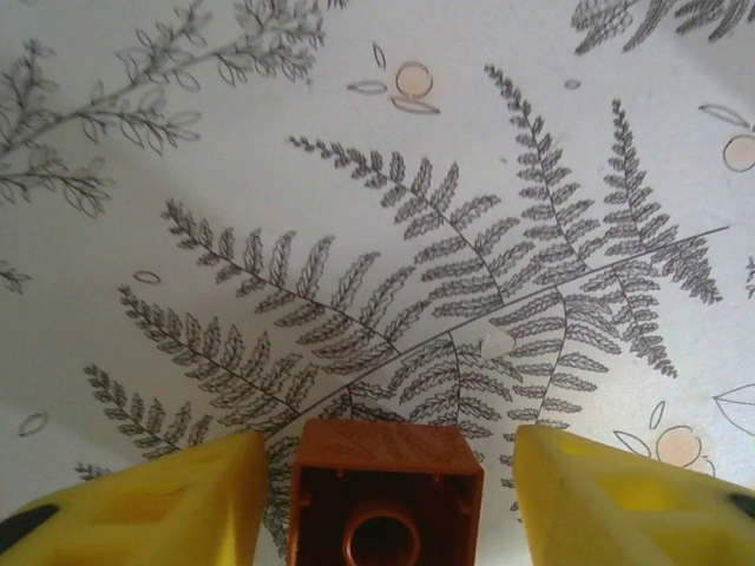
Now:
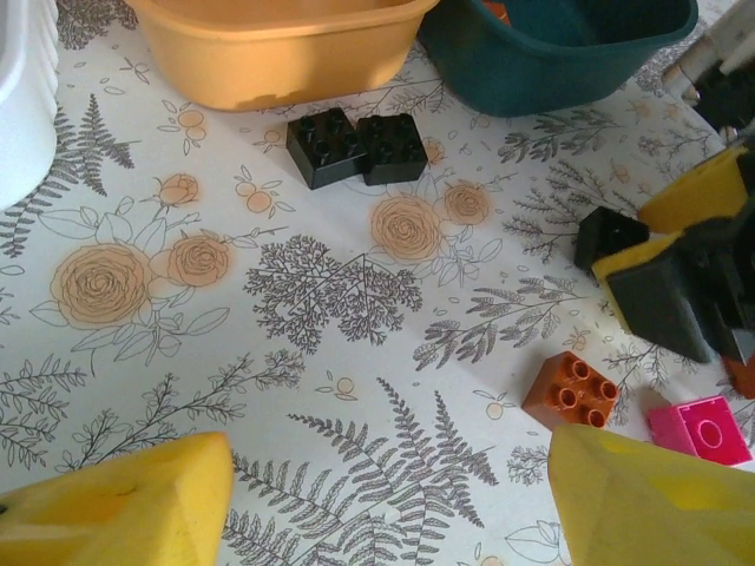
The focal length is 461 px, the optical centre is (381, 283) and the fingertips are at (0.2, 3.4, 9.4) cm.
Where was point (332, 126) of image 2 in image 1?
out of view
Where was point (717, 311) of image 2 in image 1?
out of view
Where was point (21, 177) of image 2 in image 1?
out of view
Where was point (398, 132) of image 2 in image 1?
out of view
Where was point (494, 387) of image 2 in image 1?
[750, 100]
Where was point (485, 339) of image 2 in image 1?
out of view
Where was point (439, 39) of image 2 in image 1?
out of view
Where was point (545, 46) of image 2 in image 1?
out of view
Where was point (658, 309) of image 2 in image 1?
out of view
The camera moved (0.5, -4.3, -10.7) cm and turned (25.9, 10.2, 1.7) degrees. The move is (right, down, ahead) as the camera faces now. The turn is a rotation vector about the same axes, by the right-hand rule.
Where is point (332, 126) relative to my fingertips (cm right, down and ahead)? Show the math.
Match in image 1: out of view, so can't triangulate
Depth ≈ 23.6 cm
Right of the camera = (x − centre x) × depth ÷ focal length = (332 − 381) × 23.6 ÷ 461 = -2.5 cm
Down from the camera = (y − centre y) × depth ÷ focal length = (126 − 283) × 23.6 ÷ 461 = -8.0 cm
From the fingertips = (right, down, depth) − fingertips = (-2.5, -8.0, 23.6) − (0.2, 3.4, 9.4) = (-2.7, -11.4, 14.2) cm
Would the fingertips close on that exact spot? no
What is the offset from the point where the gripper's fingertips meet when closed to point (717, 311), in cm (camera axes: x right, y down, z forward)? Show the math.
Match in image 1: out of view, so can't triangulate
Depth ≈ 18.7 cm
Right of the camera ≈ 13.8 cm
Down from the camera ≈ 1.2 cm
From the fingertips = (right, down, depth) − fingertips = (13.8, 1.2, 18.7) − (0.2, 3.4, 9.4) = (13.6, -2.2, 9.3) cm
Would the fingertips close on that exact spot? no
